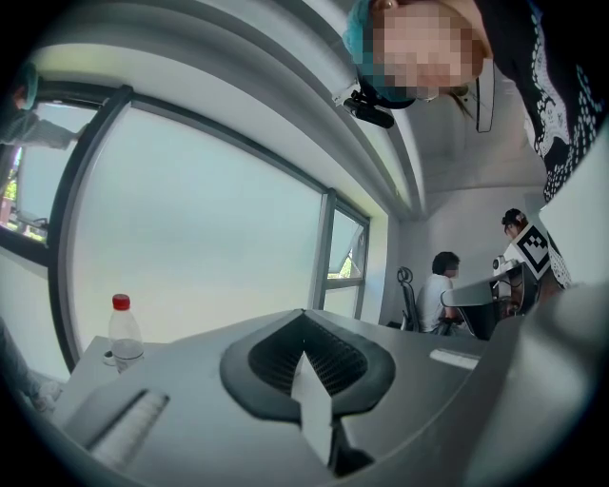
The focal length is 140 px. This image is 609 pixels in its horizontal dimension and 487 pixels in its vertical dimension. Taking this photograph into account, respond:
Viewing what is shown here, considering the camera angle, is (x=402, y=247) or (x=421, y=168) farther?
(x=402, y=247)

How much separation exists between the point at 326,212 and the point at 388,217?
1.079m

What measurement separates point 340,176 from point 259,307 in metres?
1.155

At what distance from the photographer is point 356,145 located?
991 mm

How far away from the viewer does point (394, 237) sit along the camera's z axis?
215.2 cm

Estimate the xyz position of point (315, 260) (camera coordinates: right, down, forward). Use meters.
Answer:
(0.086, 0.166, 1.280)

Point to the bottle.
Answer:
[125, 333]

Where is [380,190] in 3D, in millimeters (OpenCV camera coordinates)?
(924, -637, 1619)

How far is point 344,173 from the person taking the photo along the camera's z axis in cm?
103.5

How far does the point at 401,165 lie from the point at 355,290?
63.31 inches

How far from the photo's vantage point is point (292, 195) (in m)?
1.106

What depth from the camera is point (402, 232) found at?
2505mm

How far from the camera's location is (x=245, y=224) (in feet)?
2.757

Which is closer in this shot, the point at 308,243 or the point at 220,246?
the point at 220,246

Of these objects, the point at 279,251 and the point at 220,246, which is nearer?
the point at 220,246

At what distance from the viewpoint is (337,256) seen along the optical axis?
181.6 cm

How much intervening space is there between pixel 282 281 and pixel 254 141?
38.49 inches

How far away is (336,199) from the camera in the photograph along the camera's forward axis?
1385 millimetres
